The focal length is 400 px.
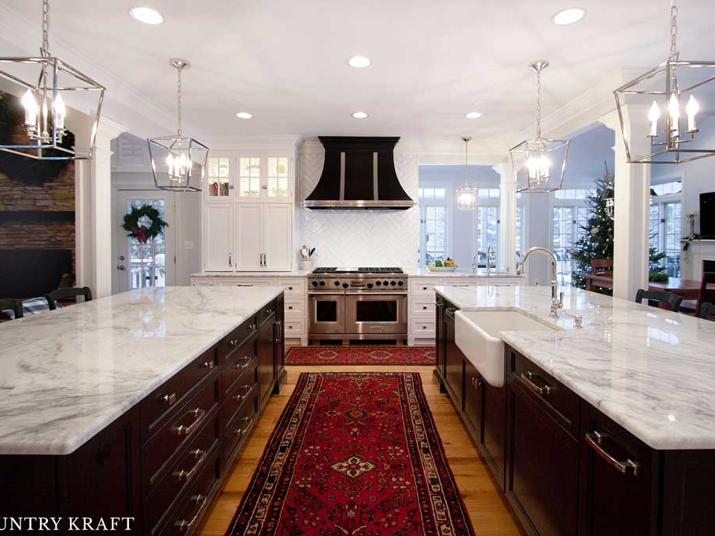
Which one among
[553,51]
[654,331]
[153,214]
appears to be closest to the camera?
[654,331]

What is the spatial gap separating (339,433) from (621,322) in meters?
1.79

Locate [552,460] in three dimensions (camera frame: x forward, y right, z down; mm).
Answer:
(1372, 669, 659)

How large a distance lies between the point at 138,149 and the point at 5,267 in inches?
99.2

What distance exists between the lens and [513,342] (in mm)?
1703

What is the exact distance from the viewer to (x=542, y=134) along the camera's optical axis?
4591 millimetres

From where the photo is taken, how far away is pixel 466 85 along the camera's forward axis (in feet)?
11.3

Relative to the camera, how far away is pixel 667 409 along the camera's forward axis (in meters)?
1.00

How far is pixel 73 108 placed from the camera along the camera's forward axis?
3.10 meters

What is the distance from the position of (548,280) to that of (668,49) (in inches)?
263

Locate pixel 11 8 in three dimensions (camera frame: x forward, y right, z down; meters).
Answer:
(2.28, -1.95, -1.47)

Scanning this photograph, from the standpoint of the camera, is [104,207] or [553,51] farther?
[104,207]

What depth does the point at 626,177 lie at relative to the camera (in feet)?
10.8

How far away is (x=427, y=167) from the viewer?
8.65 meters

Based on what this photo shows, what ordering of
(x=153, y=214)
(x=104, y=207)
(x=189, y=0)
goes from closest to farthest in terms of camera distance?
(x=189, y=0)
(x=104, y=207)
(x=153, y=214)

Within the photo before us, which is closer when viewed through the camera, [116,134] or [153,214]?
[116,134]

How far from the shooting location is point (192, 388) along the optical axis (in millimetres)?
1608

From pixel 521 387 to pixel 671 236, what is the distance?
26.4 ft

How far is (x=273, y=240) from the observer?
5.23 m

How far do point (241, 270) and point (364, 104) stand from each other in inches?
103

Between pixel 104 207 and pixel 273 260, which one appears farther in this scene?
pixel 273 260

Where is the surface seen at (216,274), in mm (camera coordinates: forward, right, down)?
(5059, -1769, 83)

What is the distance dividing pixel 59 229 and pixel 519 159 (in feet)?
22.9
